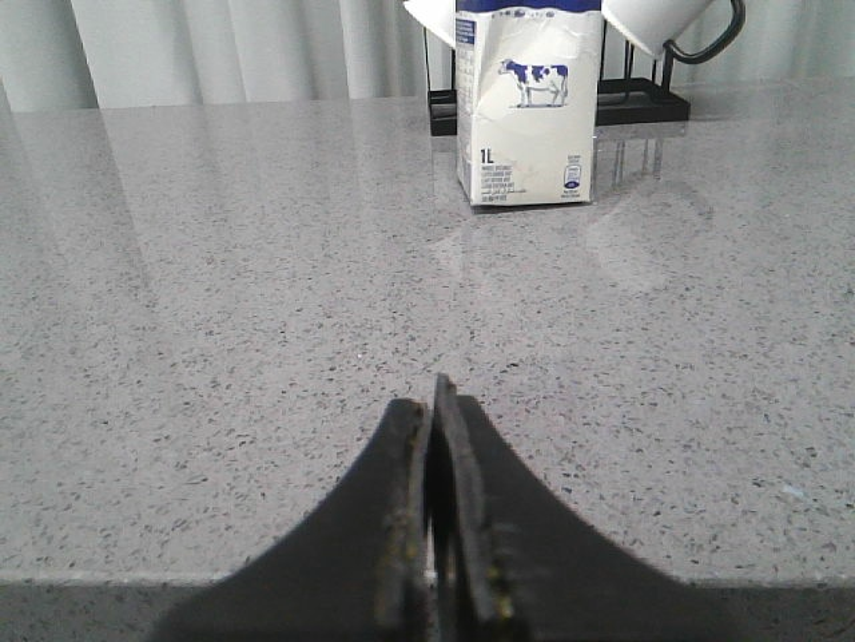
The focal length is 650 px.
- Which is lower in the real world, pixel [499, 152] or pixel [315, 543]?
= pixel [499, 152]
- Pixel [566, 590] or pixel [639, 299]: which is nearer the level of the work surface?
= pixel [639, 299]
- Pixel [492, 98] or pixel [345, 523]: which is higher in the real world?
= pixel [345, 523]
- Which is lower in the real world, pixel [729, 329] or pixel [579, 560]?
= pixel [729, 329]
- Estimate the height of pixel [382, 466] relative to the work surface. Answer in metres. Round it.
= 0.08
